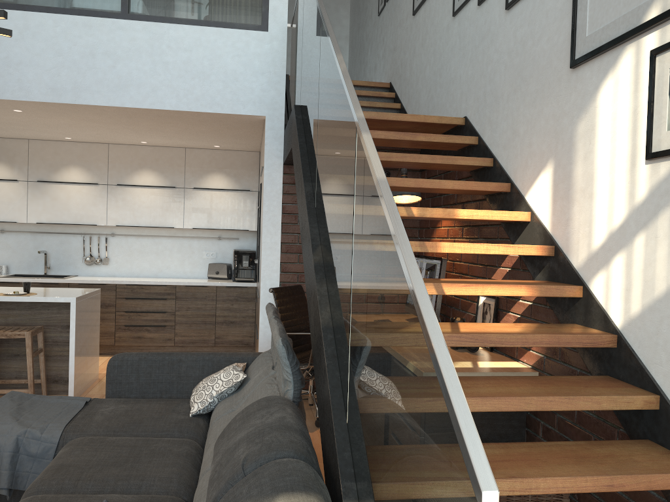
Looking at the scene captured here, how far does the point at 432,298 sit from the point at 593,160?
1786 mm

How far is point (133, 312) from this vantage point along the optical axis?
6475mm

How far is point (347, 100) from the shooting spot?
198 centimetres

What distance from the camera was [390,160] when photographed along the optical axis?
345 cm

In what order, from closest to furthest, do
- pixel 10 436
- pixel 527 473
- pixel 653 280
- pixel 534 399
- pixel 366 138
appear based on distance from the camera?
pixel 366 138 → pixel 527 473 → pixel 534 399 → pixel 653 280 → pixel 10 436

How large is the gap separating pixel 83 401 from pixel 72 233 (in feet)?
13.7

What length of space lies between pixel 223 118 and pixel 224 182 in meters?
1.90

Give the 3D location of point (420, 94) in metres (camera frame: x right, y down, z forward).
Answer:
(0.76, -1.39, 5.15)

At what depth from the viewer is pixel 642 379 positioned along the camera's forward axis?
2160 millimetres

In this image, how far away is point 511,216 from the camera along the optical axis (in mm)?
3038

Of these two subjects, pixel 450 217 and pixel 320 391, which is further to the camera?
pixel 450 217

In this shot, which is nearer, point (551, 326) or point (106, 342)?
point (551, 326)

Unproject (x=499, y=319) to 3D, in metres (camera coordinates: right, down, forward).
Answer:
(0.97, 0.41, 3.43)

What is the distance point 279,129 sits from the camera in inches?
192

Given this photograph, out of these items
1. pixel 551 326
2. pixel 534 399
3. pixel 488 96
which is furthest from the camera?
pixel 488 96

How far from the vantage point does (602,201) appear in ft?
8.05

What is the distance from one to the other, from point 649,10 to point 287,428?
6.61 ft

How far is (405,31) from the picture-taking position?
5.72 meters

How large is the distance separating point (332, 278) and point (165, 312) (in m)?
4.75

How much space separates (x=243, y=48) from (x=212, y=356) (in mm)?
2644

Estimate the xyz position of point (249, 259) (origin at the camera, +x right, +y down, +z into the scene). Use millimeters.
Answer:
(-993, 103, 6751)

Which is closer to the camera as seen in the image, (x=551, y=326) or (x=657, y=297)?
(x=657, y=297)

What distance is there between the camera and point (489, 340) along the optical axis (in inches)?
88.0
